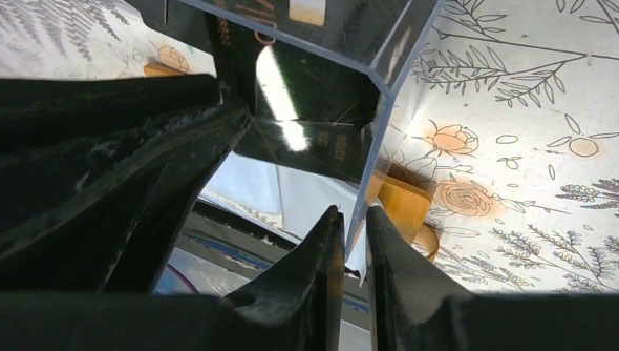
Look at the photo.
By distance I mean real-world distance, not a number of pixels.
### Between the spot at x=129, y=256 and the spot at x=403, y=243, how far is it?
0.070 m

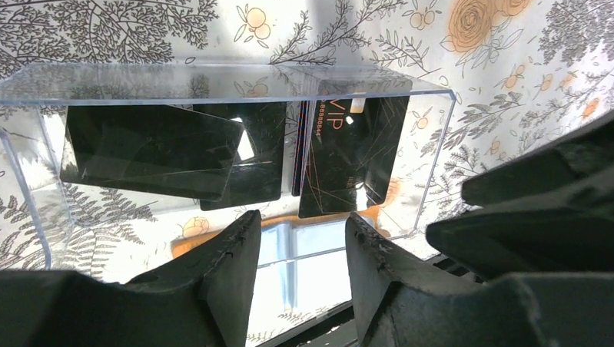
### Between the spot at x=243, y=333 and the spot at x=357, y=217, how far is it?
0.061 m

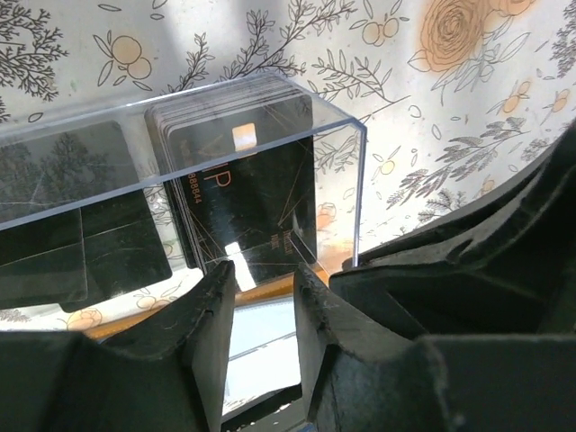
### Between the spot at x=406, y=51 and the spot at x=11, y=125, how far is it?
0.171 m

